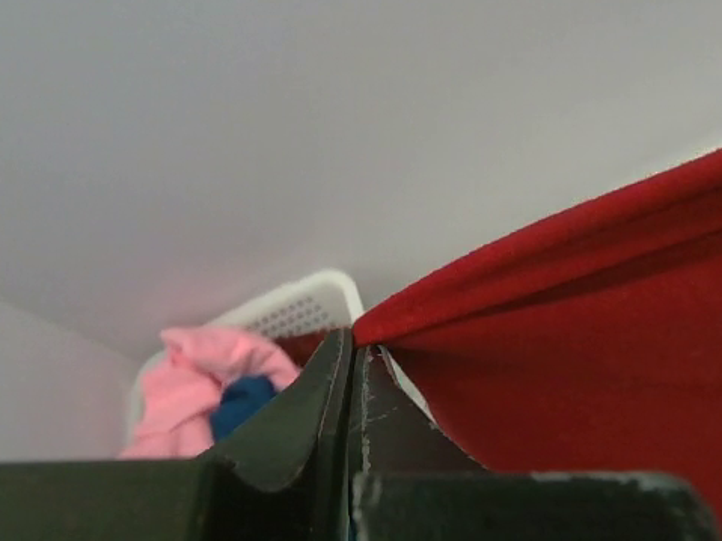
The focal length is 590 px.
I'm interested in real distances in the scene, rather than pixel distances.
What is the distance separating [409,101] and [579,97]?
145mm

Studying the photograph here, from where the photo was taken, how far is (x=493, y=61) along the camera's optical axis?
0.416 metres

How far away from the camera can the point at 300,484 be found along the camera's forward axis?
6.1cm

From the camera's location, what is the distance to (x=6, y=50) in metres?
0.341

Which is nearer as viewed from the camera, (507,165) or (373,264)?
(507,165)

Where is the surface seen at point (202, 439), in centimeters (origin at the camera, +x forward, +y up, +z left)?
(54.7, -15.3, 14.4)

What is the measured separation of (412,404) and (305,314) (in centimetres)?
49.0

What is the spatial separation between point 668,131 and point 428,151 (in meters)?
0.230

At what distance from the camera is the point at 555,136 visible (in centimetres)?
49.1

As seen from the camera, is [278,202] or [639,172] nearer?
[278,202]

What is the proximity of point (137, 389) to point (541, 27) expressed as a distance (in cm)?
49.8

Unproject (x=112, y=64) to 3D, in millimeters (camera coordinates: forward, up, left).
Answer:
(362, 127, 153)

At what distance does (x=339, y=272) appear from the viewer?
55.5 cm

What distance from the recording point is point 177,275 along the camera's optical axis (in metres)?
0.531

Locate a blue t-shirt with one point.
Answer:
(244, 403)

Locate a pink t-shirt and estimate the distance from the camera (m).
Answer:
(199, 388), 0.566 m

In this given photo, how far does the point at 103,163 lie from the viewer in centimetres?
41.9

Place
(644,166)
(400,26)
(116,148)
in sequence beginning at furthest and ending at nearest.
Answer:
(644,166) > (116,148) > (400,26)

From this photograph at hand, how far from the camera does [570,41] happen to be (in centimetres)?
41.6
